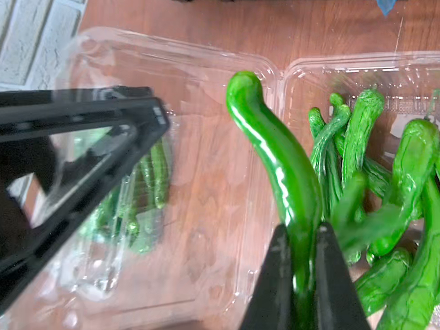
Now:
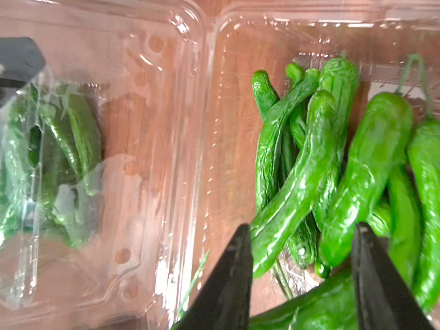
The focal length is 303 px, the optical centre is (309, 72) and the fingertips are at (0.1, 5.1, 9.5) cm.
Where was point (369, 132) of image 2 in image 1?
[408, 149]
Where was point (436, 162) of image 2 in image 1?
out of view
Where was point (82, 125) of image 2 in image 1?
[158, 145]
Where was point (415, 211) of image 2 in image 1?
out of view
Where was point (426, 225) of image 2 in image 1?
out of view
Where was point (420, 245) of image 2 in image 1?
out of view
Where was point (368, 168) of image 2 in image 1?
[410, 176]
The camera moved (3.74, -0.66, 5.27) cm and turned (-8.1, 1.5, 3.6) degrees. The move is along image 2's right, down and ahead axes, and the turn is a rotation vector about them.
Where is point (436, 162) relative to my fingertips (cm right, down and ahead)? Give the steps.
In image 1: out of view, so can't triangulate
Depth by eye ≈ 12.9 cm
Right of the camera ≈ 5.4 cm
Down from the camera ≈ 3.6 cm
Offset = (right, down, depth) − fingertips = (5.4, 3.6, 12.9) − (0.1, 5.1, 9.5) = (5.3, -1.5, 3.4) cm
Would closing now pinch that exact spot? no
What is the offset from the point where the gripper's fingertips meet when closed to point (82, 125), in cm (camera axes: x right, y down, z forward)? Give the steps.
In image 1: (158, 145)
Lens distortion: small
With the camera's turn undone = (158, 145) rotated by (8.1, -1.5, -3.6) degrees = (156, 111)
Parallax in x = 156 − 82 = 74 px
Pixels from centre = 156 − 309 = -153 px
Depth = (focal length × move right − pixels from centre × move ahead) ÷ parallax = (303 × 3.74 − (-153) × 5.27) ÷ 74 = (1133.22 − (-806.31)) ÷ 74 = 1939.53 ÷ 74 = 26.2 cm
Right of the camera ≈ -19.7 cm
Down from the camera ≈ 4.3 cm
Offset = (right, down, depth) − fingertips = (-19.7, 4.3, 26.2) − (0.1, 5.1, 9.5) = (-19.8, -0.8, 16.7) cm
Would closing now pinch that exact spot? no
